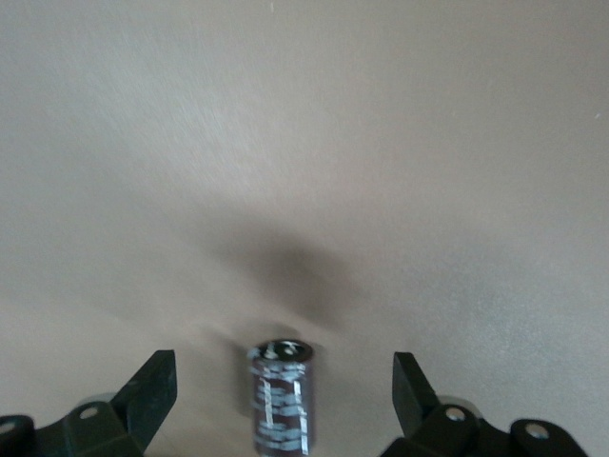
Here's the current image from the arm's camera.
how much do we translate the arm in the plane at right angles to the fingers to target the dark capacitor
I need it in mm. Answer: Translate 1 mm to the left and 8 mm down.
